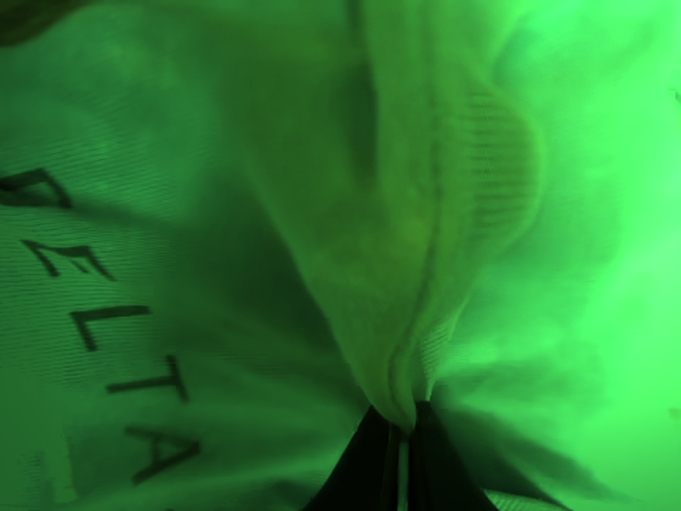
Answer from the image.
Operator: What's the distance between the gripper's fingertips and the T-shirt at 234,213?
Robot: 2 inches.
